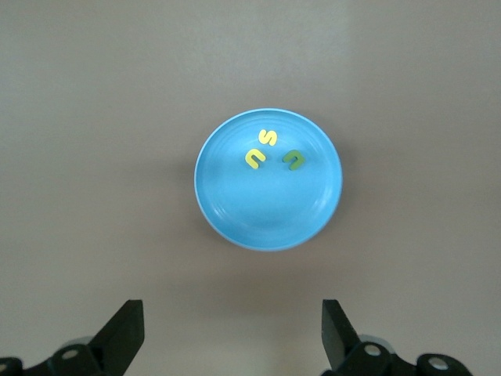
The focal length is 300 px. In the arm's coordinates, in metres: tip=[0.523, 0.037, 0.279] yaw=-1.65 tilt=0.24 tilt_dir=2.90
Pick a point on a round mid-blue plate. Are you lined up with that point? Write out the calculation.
Round mid-blue plate: at (268, 174)
Spot straight below the gripper: (252, 174)
Error right in the picture ≈ 0.022 m
Error up in the picture ≈ 0.000 m
Picture right, in the arm's axes = (cos(yaw), sin(yaw)) = (cos(-1.65), sin(-1.65)) = (-0.079, -0.997)
Picture up, in the arm's axes = (-sin(yaw), cos(yaw)) = (0.997, -0.079)
Move = error right × picture right + error up × picture up = 0.022 × (-0.079, -0.997) + 0.000 × (0.997, -0.079) = (-0.002, -0.022) m
Goal = tip + move = (0.523, 0.037) + (-0.002, -0.022) = (0.521, 0.015) m
Distance to move = √((-0.002)² + (-0.022)²) = 0.022 m
Lined up (within 0.02 m)? 0.022 ≥ 0.02, so no
